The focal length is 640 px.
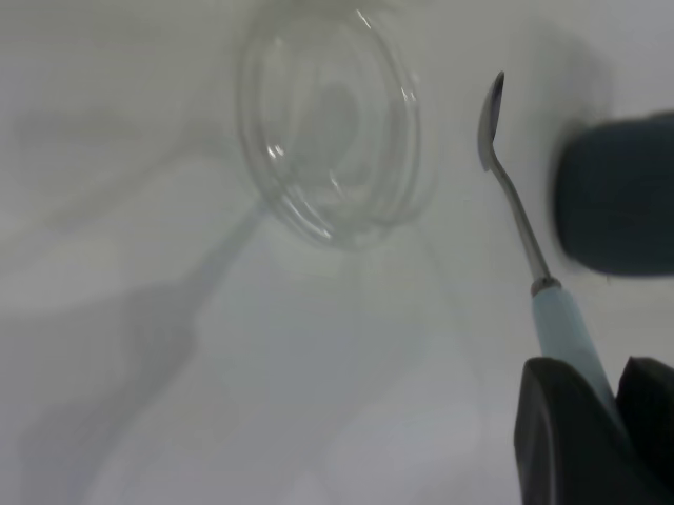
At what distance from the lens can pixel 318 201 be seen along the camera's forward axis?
0.767 feet

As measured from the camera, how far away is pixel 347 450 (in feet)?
0.820

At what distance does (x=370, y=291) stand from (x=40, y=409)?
0.425ft

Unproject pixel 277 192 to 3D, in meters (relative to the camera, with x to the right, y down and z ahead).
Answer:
(-0.023, -0.023, 0.220)

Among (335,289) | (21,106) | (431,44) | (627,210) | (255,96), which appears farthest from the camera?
(627,210)

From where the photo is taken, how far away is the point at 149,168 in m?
0.185

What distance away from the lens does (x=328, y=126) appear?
0.775ft

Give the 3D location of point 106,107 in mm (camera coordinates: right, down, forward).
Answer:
(-64, -41, 176)

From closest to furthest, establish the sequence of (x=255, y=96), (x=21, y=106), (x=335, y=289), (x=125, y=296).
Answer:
(x=21, y=106) < (x=125, y=296) < (x=255, y=96) < (x=335, y=289)

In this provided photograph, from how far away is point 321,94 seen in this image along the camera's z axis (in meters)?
0.234

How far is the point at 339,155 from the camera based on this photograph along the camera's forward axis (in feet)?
0.791

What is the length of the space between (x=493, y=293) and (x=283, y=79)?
0.162 metres

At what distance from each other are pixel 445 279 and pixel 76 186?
17.4 cm

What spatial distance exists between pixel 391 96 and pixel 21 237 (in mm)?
154

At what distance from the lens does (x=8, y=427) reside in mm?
159

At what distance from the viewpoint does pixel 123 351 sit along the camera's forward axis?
0.181 meters

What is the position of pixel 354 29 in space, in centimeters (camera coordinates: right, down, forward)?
(0.4, -8.7, 24.6)

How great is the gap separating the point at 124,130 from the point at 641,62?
1.356 ft

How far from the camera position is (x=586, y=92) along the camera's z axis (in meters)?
0.397

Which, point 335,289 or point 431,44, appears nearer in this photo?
point 335,289

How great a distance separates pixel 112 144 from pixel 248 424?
0.099 m

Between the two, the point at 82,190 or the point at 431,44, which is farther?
the point at 431,44
